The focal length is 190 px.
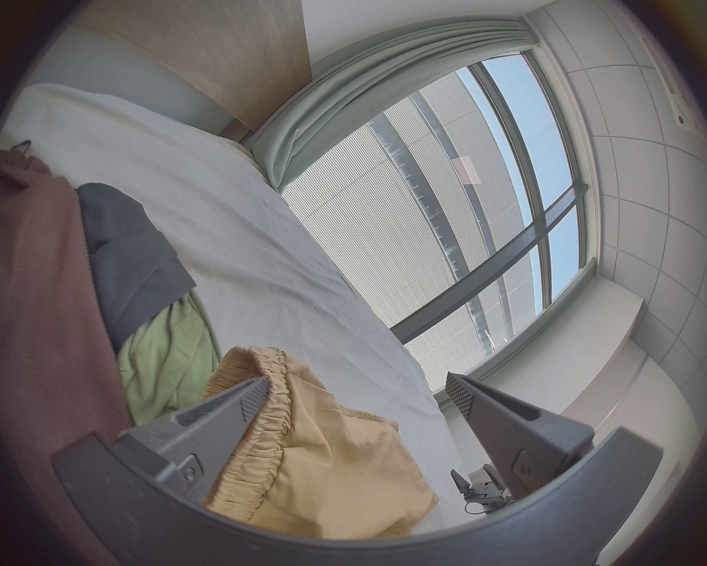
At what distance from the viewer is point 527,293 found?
57.35 inches

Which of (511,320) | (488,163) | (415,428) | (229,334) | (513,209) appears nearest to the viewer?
(229,334)

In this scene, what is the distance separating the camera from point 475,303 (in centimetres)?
137.8

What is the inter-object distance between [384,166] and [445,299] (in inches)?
40.94

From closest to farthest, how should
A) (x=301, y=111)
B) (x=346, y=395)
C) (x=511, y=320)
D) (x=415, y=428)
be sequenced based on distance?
(x=346, y=395) → (x=415, y=428) → (x=301, y=111) → (x=511, y=320)

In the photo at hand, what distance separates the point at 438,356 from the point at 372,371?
4.259 ft

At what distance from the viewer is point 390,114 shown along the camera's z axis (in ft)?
2.72

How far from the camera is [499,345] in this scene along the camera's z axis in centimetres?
165.1

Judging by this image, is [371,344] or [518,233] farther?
[518,233]

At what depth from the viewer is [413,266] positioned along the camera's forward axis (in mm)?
1295

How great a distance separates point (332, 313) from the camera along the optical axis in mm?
552

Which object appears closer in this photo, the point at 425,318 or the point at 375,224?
the point at 375,224

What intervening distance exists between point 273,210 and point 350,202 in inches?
20.40

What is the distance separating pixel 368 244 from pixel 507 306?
1436 millimetres

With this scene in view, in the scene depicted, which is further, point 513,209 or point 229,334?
point 513,209

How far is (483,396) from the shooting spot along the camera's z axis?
5.8cm

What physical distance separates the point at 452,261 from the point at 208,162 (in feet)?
4.84

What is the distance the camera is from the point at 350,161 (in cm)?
92.4

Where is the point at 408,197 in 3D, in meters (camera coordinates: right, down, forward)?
(0.335, -0.517, 1.068)

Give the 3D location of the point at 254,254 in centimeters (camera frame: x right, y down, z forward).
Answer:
(-19.5, -5.8, 35.0)

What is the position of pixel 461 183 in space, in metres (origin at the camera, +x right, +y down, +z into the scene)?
(0.716, -0.655, 1.067)

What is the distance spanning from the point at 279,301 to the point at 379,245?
0.94 meters

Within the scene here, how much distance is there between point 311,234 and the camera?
107.1 cm
